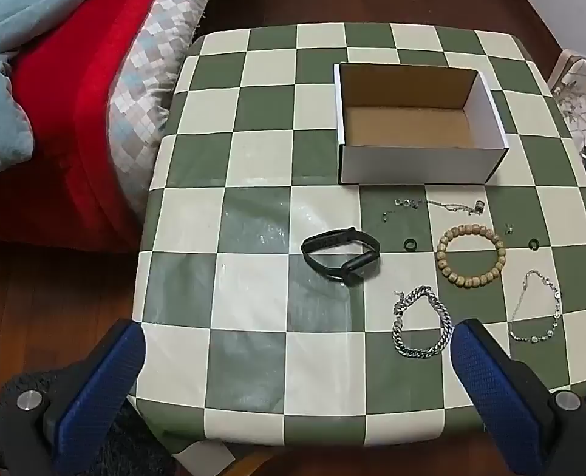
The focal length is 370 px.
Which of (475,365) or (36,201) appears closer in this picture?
(475,365)

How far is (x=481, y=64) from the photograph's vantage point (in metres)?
0.461

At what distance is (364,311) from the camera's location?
0.346 metres

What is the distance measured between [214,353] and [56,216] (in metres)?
0.443

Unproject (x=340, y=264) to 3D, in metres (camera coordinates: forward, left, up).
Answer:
(0.365, -0.047, -0.026)

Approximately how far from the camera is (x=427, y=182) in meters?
0.387

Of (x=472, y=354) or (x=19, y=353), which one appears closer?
(x=472, y=354)

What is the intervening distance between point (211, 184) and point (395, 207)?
0.205 m

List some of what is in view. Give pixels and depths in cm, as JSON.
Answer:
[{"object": "green-and-cream checkered table", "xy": [232, 165], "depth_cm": 42.0}, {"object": "open white cardboard box", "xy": [421, 165], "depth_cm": 35.9}]

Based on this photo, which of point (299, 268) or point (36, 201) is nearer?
point (299, 268)

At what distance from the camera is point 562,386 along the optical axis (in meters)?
0.291

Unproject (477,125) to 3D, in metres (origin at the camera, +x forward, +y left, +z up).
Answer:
(0.390, -0.220, 0.131)

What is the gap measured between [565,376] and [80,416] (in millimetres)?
417

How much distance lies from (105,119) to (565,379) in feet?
2.099

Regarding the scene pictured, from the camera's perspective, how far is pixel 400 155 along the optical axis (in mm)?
344

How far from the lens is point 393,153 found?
342 millimetres

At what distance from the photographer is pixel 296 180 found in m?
0.407

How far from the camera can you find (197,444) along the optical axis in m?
0.347
